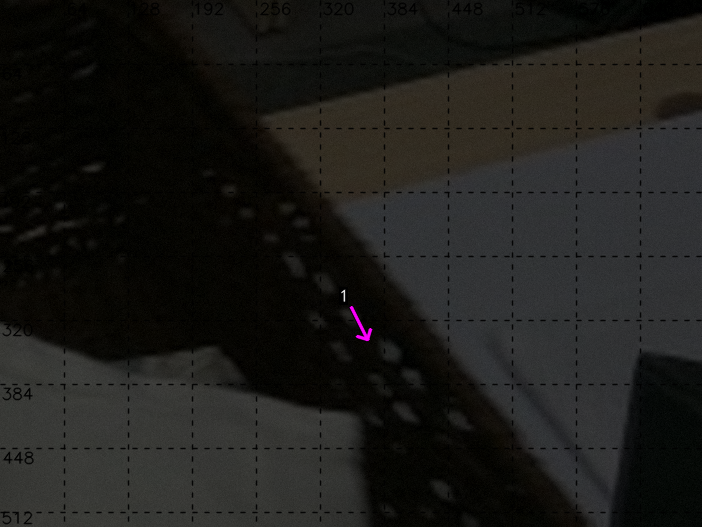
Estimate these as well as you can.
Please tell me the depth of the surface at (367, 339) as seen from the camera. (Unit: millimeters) 268
